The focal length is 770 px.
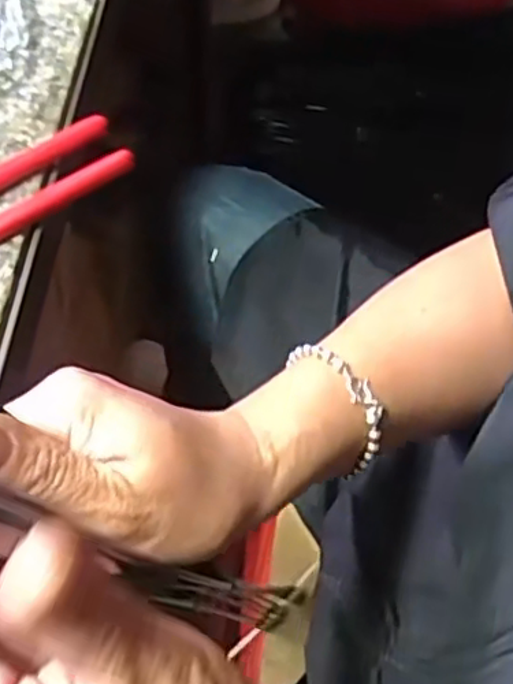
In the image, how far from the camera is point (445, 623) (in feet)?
1.15

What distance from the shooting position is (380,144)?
1.24m

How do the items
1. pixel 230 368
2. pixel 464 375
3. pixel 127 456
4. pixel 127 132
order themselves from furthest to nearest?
1. pixel 127 132
2. pixel 230 368
3. pixel 464 375
4. pixel 127 456

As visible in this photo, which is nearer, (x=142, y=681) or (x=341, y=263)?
(x=142, y=681)

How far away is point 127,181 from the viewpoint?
1.14 m

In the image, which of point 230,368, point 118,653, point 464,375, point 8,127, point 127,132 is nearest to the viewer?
point 118,653

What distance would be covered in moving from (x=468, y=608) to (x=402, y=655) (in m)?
0.05

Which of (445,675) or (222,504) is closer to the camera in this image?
(222,504)

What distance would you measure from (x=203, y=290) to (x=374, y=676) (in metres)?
0.29

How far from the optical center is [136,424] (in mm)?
241

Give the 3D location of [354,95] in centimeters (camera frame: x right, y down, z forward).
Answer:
(16.7, -41.9, 128.7)

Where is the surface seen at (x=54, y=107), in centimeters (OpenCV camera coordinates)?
(-10.9, -12.7, 39.9)

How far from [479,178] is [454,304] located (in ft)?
3.09

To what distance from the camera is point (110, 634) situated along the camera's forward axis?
6.08 inches

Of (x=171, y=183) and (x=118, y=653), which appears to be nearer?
(x=118, y=653)

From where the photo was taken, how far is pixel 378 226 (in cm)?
119.3

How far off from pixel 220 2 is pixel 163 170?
29.5 centimetres

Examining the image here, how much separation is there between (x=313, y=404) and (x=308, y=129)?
1021 millimetres

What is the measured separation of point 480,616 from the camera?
318 mm

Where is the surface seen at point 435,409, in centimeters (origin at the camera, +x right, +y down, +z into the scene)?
(7.2, 2.7, 32.1)

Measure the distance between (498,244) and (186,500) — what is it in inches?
7.38

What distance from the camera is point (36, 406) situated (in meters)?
0.24

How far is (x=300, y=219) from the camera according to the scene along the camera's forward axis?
0.55 meters
